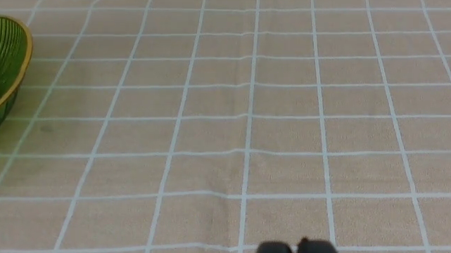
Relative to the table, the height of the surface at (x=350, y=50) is zero centimetres.
